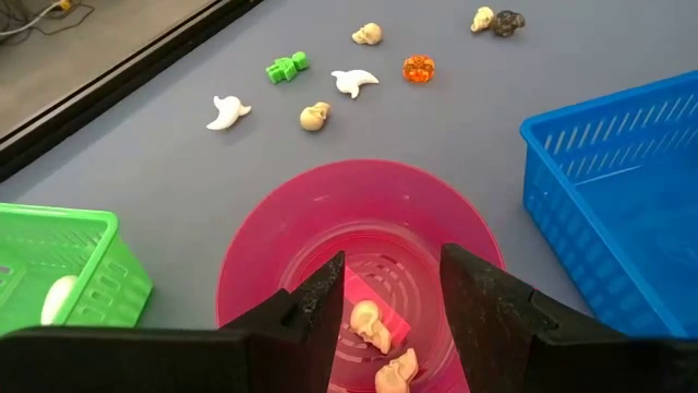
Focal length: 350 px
The camera depth at point (346, 88) is 10 in.
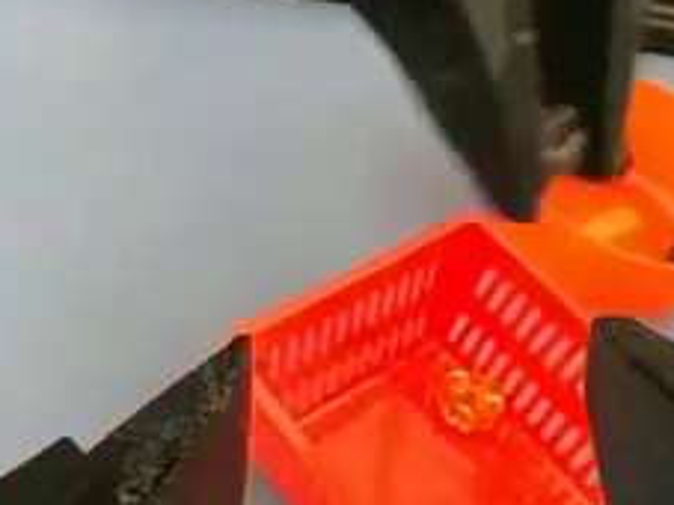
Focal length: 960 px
The camera depth at point (99, 147) is 16 in.
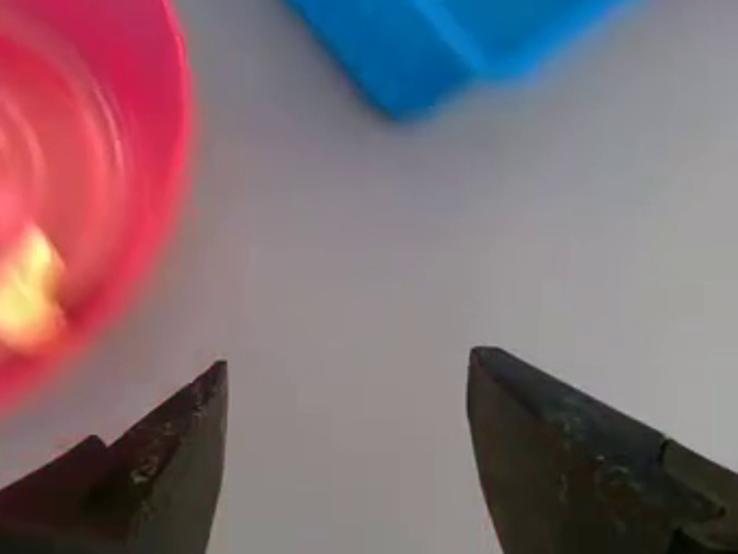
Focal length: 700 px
The camera depth at point (176, 50) is 5 in.
